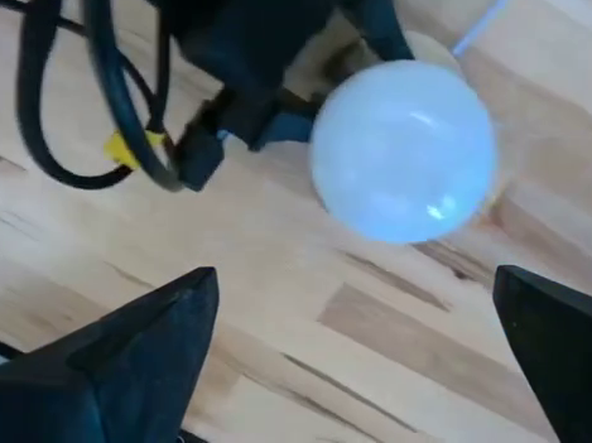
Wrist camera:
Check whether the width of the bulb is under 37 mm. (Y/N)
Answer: N
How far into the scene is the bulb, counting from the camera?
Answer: 121 mm
